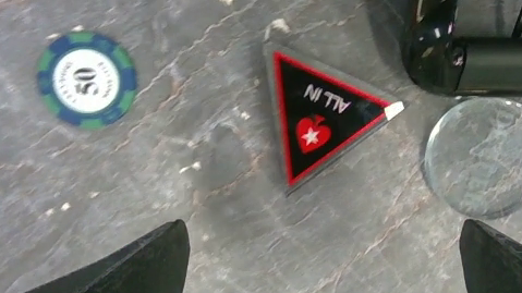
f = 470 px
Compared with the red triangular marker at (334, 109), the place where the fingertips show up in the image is lower.
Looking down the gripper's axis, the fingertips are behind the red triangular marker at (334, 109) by 0.073 m.
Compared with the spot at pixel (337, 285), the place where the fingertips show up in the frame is higher.
